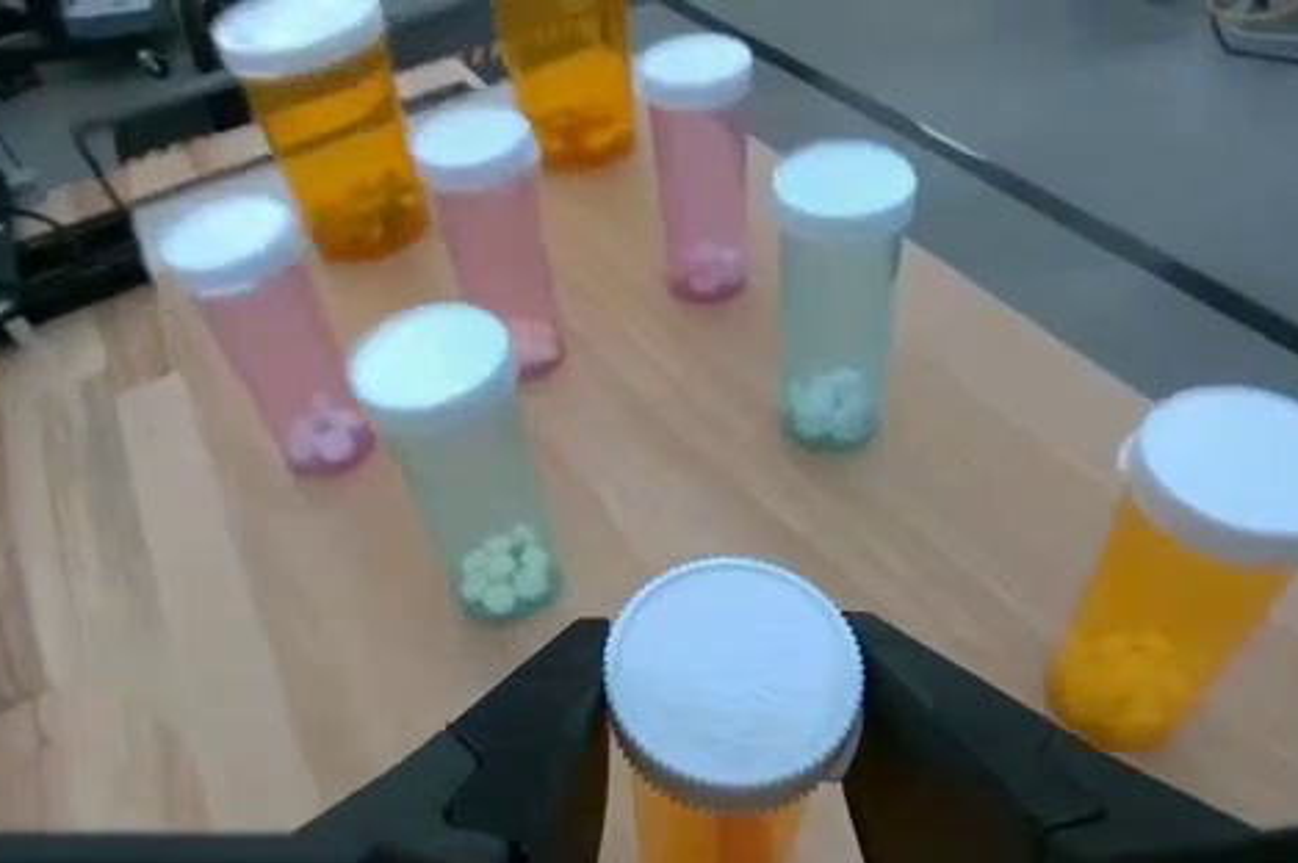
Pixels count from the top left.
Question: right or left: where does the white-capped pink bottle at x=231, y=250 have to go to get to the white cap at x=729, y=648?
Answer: Right

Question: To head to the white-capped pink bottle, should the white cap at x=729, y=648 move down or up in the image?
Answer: Up

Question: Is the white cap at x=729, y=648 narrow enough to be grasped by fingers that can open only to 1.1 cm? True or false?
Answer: False

